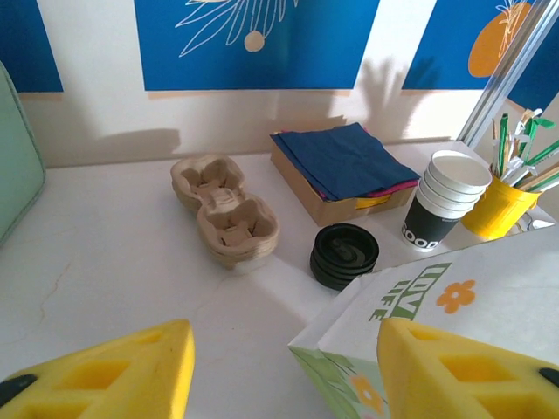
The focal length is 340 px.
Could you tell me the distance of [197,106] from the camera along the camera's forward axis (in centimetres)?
64.3

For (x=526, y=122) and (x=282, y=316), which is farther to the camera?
(x=526, y=122)

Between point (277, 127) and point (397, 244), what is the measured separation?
13.65 inches

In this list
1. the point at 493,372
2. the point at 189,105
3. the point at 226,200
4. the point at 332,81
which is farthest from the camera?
the point at 332,81

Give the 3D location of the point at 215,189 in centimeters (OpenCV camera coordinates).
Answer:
(-9.8, -2.9, 51.9)

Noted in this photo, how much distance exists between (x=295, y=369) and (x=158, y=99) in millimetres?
496

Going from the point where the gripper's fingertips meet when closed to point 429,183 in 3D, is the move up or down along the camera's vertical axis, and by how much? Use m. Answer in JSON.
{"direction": "up", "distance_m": 0.072}

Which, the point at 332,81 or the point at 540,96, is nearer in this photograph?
the point at 332,81

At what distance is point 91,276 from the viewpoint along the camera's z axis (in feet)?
1.506

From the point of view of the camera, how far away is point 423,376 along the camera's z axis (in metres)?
0.066

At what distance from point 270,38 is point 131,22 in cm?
22.6

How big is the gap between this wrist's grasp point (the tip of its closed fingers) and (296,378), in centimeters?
35.1

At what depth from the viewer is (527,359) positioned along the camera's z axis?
6.8cm

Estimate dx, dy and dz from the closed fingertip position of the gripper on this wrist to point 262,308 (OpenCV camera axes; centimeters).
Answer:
(-2.5, 9.9, 36.9)

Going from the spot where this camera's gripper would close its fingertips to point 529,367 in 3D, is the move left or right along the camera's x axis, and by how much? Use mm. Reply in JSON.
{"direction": "right", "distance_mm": 46}

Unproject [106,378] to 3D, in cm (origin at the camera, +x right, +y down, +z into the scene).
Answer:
(-3.7, 3.6, 7.3)

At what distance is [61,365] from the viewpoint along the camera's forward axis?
0.068 metres

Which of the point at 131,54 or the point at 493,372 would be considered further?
the point at 131,54

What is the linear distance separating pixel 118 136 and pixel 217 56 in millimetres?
234

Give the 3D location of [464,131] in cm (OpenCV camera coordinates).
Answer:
(50.3, -21.2, 93.1)

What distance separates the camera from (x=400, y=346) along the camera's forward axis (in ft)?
0.253

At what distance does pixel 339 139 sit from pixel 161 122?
0.345 m

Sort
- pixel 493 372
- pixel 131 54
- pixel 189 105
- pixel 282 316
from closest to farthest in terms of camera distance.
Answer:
pixel 493 372
pixel 282 316
pixel 131 54
pixel 189 105

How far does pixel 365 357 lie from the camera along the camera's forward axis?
8.30 inches

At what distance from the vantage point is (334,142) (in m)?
0.671

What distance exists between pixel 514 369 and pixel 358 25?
690 mm

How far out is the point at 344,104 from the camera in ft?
2.463
